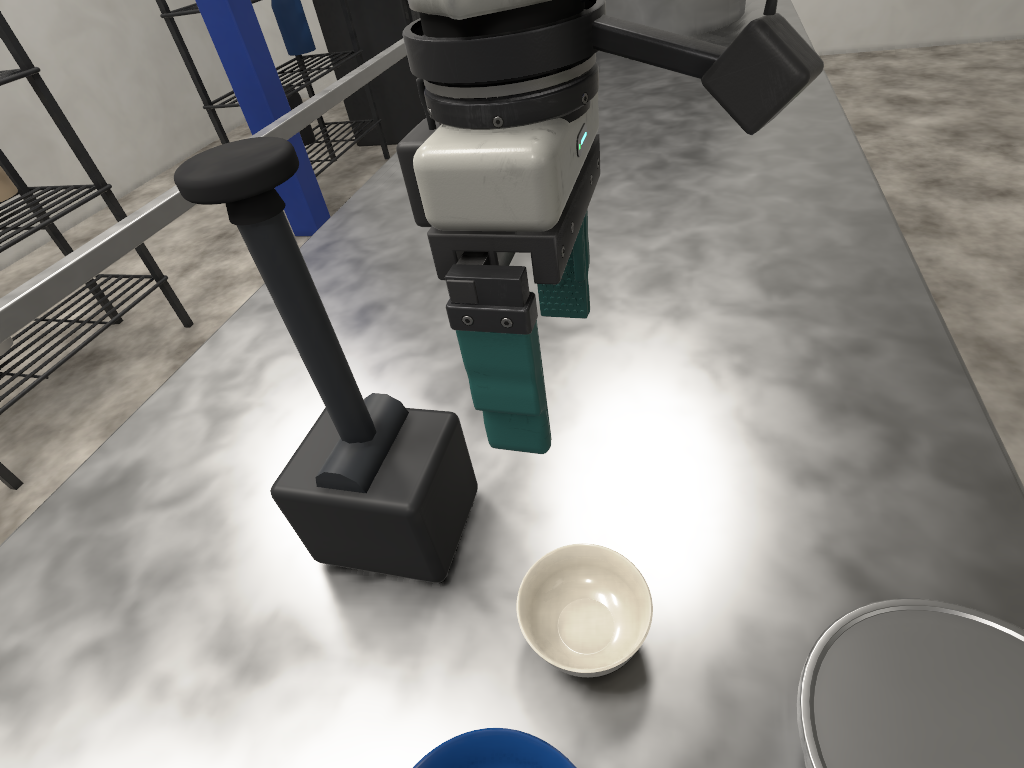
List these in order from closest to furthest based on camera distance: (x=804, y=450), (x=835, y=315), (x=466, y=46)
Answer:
1. (x=466, y=46)
2. (x=804, y=450)
3. (x=835, y=315)

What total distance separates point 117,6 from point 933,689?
538.5cm

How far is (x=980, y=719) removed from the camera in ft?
0.974

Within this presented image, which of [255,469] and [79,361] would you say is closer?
[255,469]

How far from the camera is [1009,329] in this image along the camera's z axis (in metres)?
1.850

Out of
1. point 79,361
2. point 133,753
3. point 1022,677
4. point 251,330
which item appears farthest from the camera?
point 79,361

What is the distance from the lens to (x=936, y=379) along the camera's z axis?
53.9 cm

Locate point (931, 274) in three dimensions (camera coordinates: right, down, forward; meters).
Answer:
(1.550, -0.405, 2.119)

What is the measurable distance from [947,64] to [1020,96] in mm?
721

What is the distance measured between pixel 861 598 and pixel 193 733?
1.541 ft

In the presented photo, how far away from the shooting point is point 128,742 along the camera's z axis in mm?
394

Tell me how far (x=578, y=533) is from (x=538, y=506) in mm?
44

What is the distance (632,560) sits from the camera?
1.456 feet

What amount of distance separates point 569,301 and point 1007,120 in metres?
3.929

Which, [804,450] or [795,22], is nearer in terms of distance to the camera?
[804,450]

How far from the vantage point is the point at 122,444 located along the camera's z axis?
631 millimetres

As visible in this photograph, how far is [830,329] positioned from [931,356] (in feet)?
0.303

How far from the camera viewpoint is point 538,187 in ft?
0.606

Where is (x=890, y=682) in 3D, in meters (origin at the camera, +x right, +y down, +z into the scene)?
(0.208, 0.164, 0.315)

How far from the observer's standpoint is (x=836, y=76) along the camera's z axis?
3.864m

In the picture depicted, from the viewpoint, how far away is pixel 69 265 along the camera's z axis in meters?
0.922

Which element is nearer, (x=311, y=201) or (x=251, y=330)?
(x=251, y=330)

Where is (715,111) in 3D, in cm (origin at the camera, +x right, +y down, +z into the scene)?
(40.6, -54.4, 114.5)
